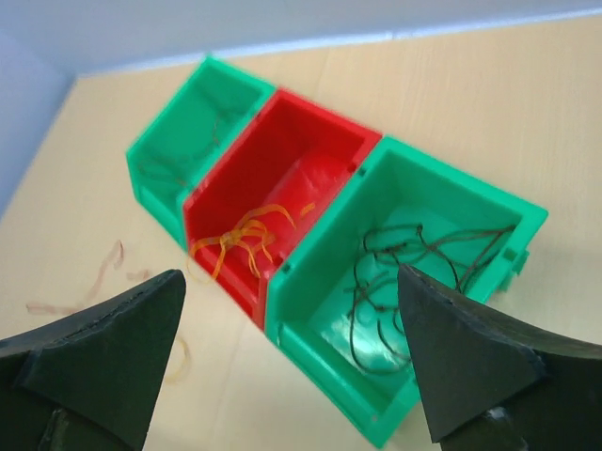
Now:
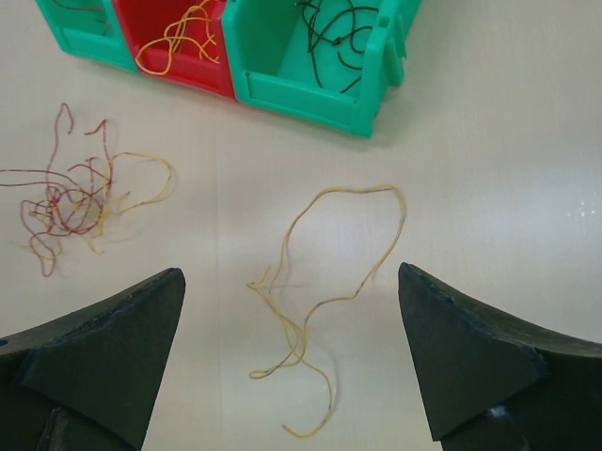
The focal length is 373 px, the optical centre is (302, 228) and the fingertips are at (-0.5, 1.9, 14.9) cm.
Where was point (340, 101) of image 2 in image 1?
[360, 406]
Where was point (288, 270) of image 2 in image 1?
out of view
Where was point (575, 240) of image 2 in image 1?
out of view
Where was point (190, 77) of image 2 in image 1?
[231, 290]
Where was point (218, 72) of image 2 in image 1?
[255, 305]
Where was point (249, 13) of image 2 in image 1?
[297, 279]
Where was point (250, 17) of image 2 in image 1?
[298, 282]
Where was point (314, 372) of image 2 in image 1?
out of view
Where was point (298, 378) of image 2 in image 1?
out of view
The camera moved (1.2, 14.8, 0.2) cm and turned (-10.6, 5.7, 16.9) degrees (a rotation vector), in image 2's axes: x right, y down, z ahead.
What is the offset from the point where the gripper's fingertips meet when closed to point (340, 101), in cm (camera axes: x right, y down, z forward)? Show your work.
Same point in image 1: (360, 406)
Lens distortion: small
Without the rotation = (360, 406) rotated by (10.6, -5.7, -16.9) degrees = (356, 309)
Shift in y = 309 - 101 = 208 px
Pixels from centre = 309 - 228 = 81 px
Depth = (focal length * move down - pixels from centre * move ahead) / shift = (373 * 14.8 - 81 * 0.2) / 208 = (5520.4 - 16.2) / 208 = 5504.2 / 208 = 26.5 cm
Right of the camera = (x - centre x) * depth / focal length = (340 - 302) * 26.5 / 373 = 2.7 cm
Down from the camera = (y - centre y) * depth / focal length = (101 - 228) * 26.5 / 373 = -9.0 cm
Offset = (right, down, depth) - fingertips = (2.7, -9.0, 26.5) - (-0.5, 1.9, 14.9) = (3.2, -10.9, 11.6) cm
Between the fingers? no
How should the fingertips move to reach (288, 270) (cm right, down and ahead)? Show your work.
Same point in image 1: out of view, so can't triangulate
Estimated depth: about 31.0 cm
Right of the camera = (x - centre x) * depth / focal length = (288 - 302) * 31.0 / 373 = -1.2 cm
Down from the camera = (y - centre y) * depth / focal length = (270 - 228) * 31.0 / 373 = 3.5 cm
Offset = (right, down, depth) - fingertips = (-1.2, 3.5, 31.0) - (-0.5, 1.9, 14.9) = (-0.7, 1.6, 16.1) cm
Between the fingers? no
